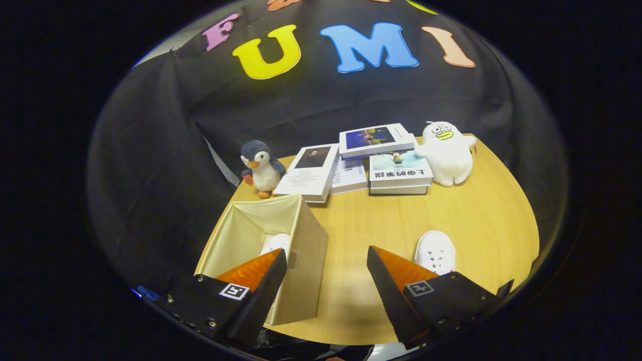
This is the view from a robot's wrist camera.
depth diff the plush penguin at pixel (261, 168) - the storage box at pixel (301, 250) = 266 millimetres
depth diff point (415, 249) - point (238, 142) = -537 millimetres
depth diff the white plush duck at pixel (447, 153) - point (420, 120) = -295 millimetres
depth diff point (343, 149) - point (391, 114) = -142 millimetres
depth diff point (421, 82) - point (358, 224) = 74 millimetres
